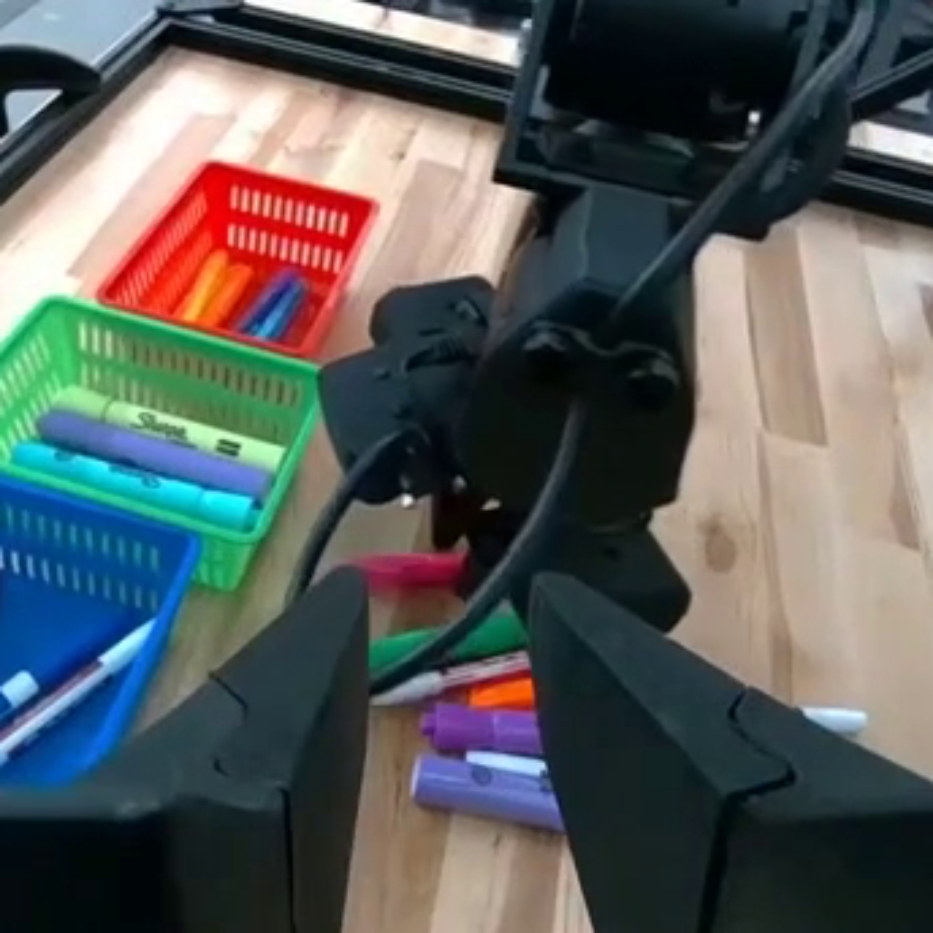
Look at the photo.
> In comparison with the light purple marker at (454, 785), is the blue basket at (93, 562) positioned left or right in the photo?
left
> quick one: does the light purple marker at (454, 785) move right or left to get to the green basket at (183, 372)?
left
> Considering only the vertical axis of the image, is the blue basket at (93, 562) down or up from the light purple marker at (454, 785)?
up
